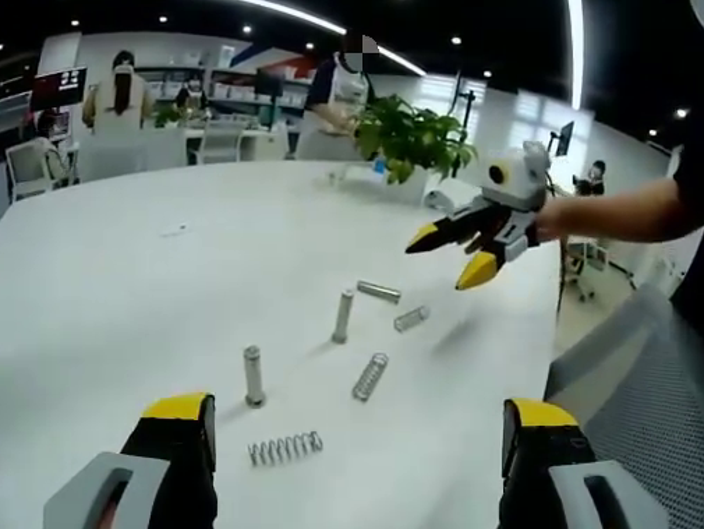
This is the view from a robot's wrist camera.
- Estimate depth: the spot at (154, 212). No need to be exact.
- About 509 millimeters.
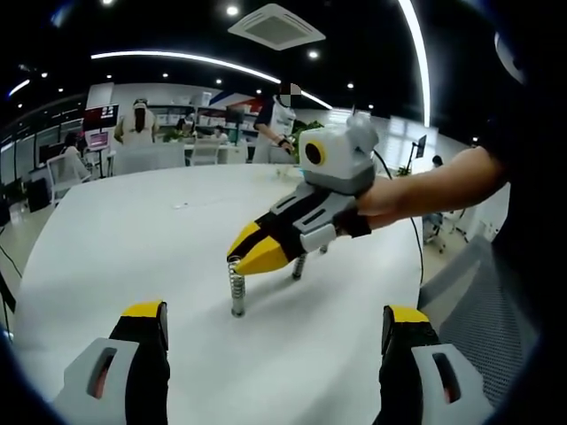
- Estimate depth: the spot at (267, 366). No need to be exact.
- About 147 millimeters.
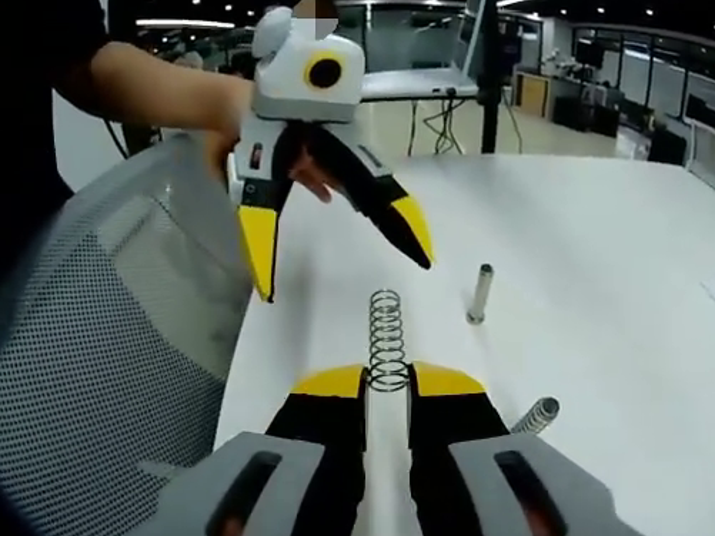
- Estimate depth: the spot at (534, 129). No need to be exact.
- About 3556 millimeters.
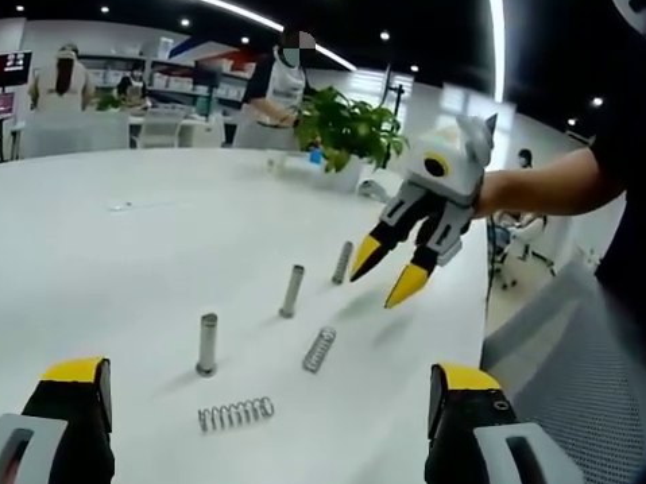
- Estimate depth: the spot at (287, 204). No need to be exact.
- About 648 millimeters.
